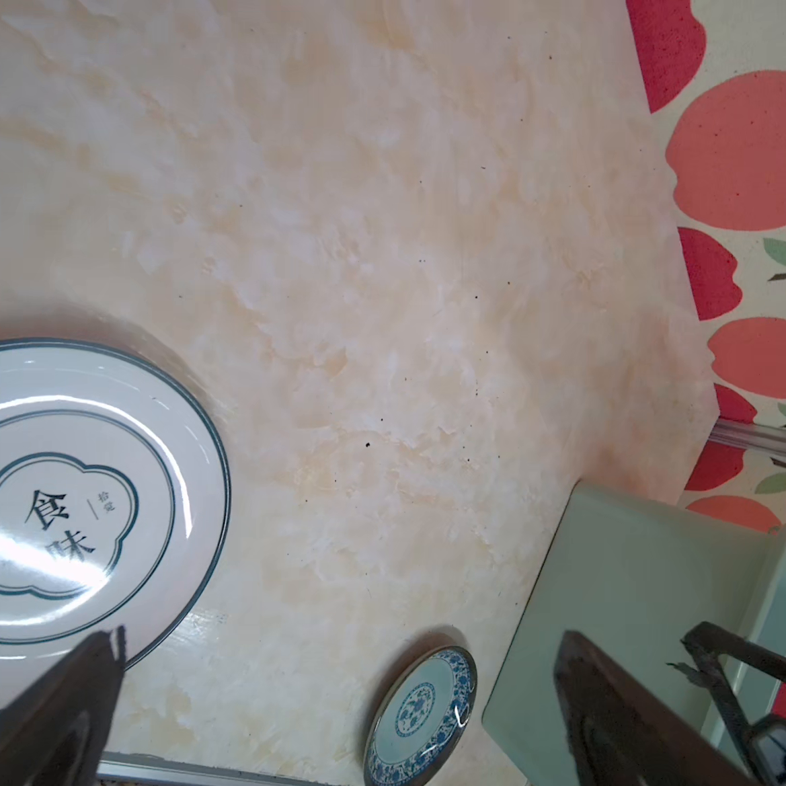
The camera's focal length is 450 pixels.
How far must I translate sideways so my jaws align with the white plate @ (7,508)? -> Approximately 163 mm left.
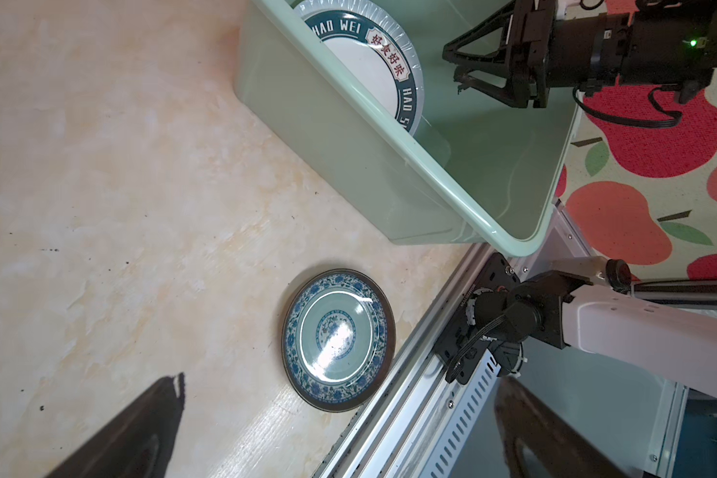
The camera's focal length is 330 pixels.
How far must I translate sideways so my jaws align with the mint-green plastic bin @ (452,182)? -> Approximately 96 mm right.
